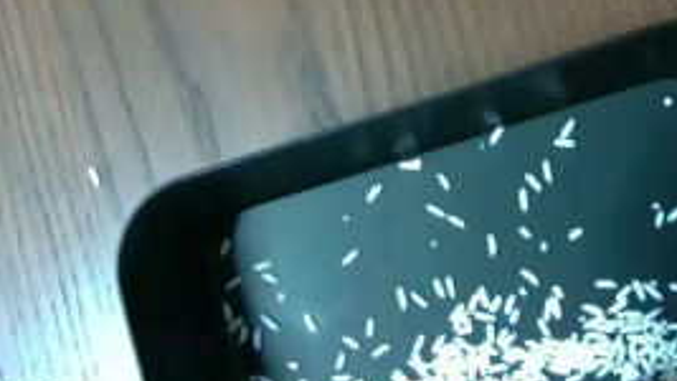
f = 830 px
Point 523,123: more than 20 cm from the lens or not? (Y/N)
Y.
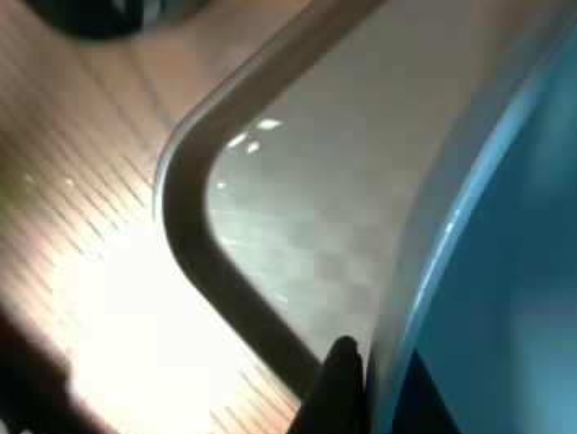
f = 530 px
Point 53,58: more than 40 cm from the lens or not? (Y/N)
N.
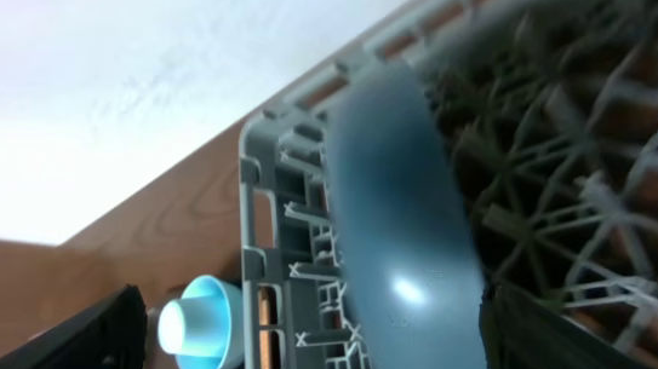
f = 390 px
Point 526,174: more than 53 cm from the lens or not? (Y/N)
N.
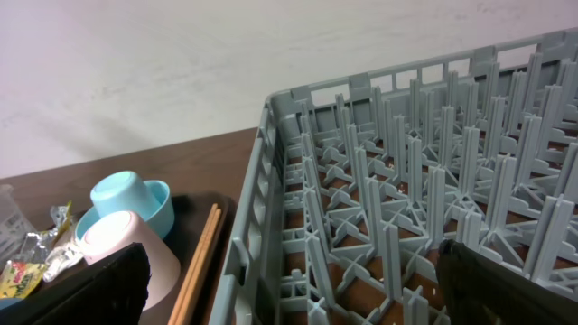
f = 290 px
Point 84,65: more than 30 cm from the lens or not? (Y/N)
Y.
